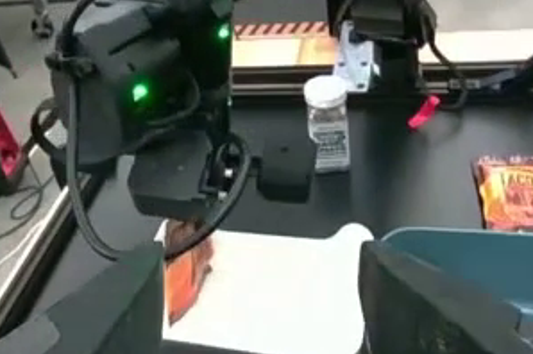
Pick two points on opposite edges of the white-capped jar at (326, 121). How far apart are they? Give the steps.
Actual span: about 10.9 cm
Edges: (324, 75), (329, 170)
Span in the image = sqrt((329 - 324)^2 + (170 - 75)^2) = 95 px
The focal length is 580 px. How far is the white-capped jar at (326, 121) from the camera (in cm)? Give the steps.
Depth = focal length * actual span / span in the image = 580 * 10.9 / 95 = 66.5 cm
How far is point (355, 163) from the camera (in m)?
0.683
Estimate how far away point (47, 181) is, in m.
2.179
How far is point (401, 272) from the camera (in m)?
0.089
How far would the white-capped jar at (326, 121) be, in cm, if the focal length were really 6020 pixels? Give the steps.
Depth = focal length * actual span / span in the image = 6020 * 10.9 / 95 = 690.7 cm
